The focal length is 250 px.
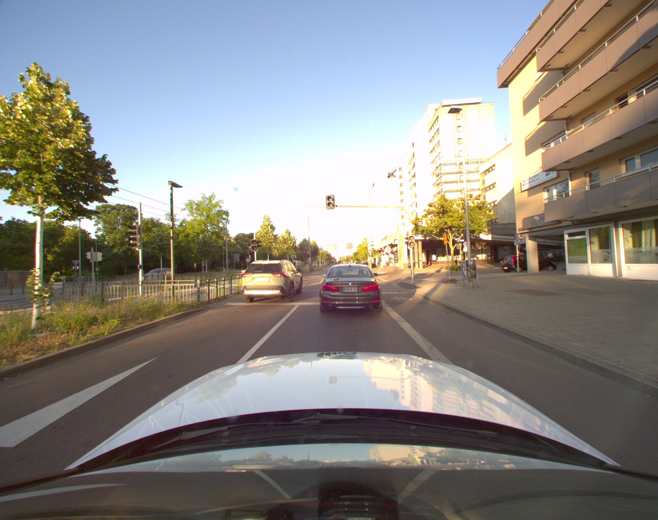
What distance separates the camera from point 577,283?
10.5 meters

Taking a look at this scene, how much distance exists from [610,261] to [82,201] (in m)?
20.7

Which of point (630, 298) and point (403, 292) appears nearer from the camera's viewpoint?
point (630, 298)

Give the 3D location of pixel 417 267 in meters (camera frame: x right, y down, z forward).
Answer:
(13.29, 1.41, 38.97)

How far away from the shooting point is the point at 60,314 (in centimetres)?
577

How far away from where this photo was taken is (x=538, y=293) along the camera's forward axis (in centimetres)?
862

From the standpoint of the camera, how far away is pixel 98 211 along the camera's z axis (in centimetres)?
680

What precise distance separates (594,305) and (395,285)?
30.8 feet

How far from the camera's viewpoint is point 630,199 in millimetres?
9420

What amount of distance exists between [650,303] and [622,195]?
6195mm

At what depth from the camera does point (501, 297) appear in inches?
324

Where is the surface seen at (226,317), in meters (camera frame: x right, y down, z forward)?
(-3.06, 1.65, 7.05)

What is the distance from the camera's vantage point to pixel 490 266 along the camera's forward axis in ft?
105

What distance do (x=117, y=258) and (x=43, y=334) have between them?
2287 inches

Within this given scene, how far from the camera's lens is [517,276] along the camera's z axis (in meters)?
14.7

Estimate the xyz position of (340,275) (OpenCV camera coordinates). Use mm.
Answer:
(190, 484, 7038)

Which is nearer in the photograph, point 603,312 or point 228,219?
point 603,312

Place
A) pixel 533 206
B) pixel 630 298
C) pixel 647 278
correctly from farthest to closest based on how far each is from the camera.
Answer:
pixel 533 206 > pixel 647 278 > pixel 630 298

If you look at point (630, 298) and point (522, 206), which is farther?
point (522, 206)

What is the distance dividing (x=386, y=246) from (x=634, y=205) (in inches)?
2043

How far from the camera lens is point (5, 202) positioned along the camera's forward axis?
18.8 ft

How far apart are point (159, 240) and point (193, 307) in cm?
2336

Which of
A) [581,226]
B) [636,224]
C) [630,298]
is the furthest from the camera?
[581,226]
